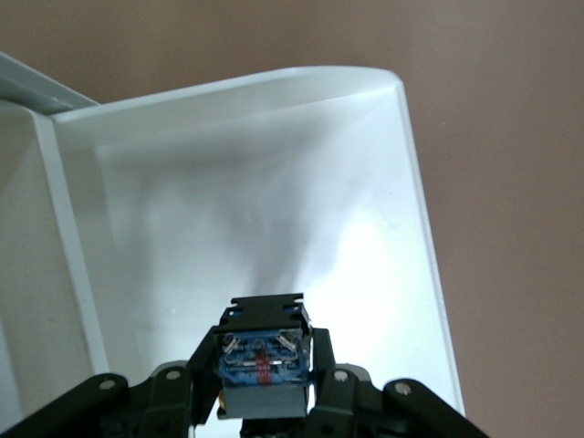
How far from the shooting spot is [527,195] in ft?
1.031

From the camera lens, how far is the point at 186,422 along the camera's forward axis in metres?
0.089

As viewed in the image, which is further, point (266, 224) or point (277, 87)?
point (266, 224)

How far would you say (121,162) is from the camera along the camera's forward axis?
0.961 feet

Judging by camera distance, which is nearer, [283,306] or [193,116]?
[283,306]

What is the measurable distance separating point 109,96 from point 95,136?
0.067m

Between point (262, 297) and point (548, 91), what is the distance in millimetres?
315

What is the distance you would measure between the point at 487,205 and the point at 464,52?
13.9cm

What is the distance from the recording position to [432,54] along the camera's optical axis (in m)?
0.312

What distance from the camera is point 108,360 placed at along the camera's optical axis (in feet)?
0.937

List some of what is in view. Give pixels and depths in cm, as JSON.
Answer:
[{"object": "drawer floor", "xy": [275, 210], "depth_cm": 28.9}]

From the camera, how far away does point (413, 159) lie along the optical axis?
28.5 centimetres

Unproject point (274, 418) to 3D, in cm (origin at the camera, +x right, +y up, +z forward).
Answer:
(-0.8, -7.8, 13.7)

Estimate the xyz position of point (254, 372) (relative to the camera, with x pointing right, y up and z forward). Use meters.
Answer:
(-0.015, -0.058, 0.133)

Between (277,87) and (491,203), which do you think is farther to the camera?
(491,203)

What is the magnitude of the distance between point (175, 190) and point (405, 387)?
9.46 inches

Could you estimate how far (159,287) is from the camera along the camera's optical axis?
29.4 cm

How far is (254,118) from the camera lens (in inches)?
11.39
